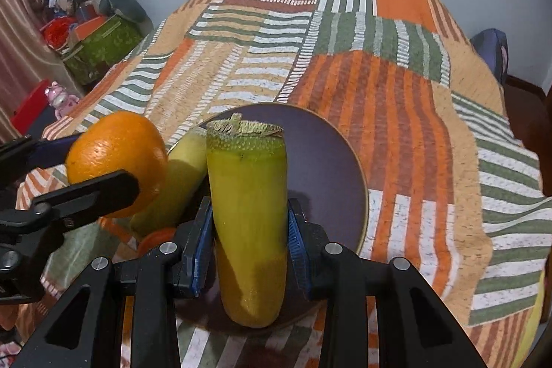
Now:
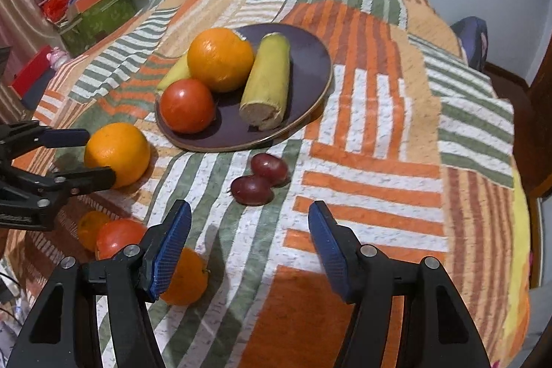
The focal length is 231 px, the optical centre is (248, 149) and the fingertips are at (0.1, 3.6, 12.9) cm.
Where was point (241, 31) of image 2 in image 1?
[243, 111]
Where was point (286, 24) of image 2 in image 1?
[301, 108]
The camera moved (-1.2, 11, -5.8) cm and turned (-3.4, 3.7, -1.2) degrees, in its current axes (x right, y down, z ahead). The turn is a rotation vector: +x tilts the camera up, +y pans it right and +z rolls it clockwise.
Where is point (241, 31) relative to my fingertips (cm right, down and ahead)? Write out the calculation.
Match in image 1: (243, 111)
Lens distortion: too large to triangulate
Estimated depth ~ 27.4 cm
Right of the camera ~ -0.8 cm
Down from the camera ~ -15.5 cm
Offset = (right, down, depth) - fingertips = (-0.8, -15.5, 27.4) - (0.1, 3.6, 12.9) = (-0.9, -19.1, 14.5) cm
Between the fingers? no
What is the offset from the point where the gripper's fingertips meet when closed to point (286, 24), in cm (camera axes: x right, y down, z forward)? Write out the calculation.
Match in image 1: (301, 108)
Lens distortion: too large to triangulate
Estimated depth ~ 25.1 cm
Right of the camera ~ 4.7 cm
Down from the camera ~ -15.3 cm
Offset = (right, down, depth) - fingertips = (4.7, -15.3, 25.1) - (0.1, 3.6, 12.9) = (4.6, -18.9, 12.2) cm
Between the fingers? no
